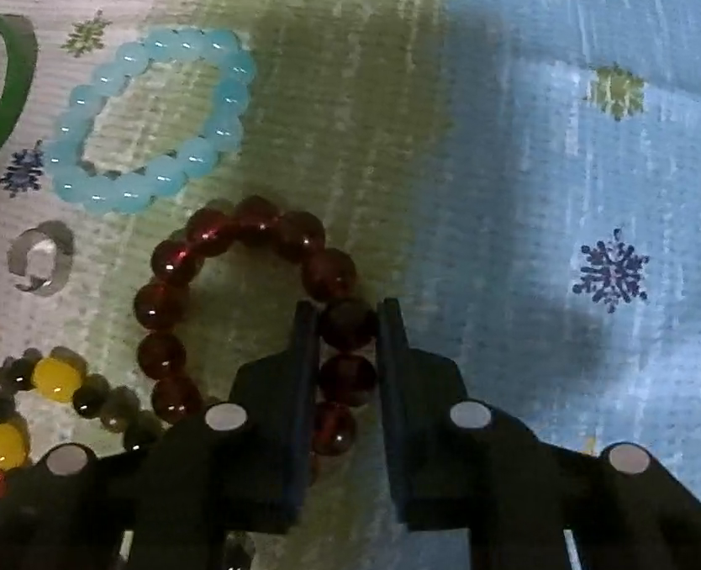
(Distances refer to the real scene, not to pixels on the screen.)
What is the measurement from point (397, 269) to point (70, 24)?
0.508 feet

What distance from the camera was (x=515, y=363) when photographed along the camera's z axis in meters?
0.131

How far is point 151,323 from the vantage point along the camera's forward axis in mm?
131

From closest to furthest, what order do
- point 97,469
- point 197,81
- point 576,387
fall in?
point 97,469, point 576,387, point 197,81

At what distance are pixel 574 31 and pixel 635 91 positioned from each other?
2.9cm

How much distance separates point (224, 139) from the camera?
0.479 ft

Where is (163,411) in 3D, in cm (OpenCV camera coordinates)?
(-4.8, 3.4, 12.5)

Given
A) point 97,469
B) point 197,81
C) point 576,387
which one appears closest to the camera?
point 97,469

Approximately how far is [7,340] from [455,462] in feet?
0.460

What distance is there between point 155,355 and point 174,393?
1.1 cm

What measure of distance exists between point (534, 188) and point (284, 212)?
0.070m

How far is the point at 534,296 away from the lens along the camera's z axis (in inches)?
5.25

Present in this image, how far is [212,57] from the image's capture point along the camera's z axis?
152 millimetres

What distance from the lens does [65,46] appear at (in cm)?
15.8

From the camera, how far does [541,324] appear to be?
13.2 centimetres

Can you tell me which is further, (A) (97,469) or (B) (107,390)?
(B) (107,390)

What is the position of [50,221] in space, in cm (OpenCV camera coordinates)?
(-9.6, -1.7, 14.5)

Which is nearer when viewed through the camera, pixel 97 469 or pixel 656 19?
pixel 97 469

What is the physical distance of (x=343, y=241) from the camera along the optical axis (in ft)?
0.457

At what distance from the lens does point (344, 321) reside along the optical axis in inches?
4.93

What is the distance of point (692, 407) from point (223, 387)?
0.132 m

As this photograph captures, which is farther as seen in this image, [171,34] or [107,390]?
[171,34]

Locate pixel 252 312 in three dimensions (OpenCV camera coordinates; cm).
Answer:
(-2.6, 0.8, 13.8)
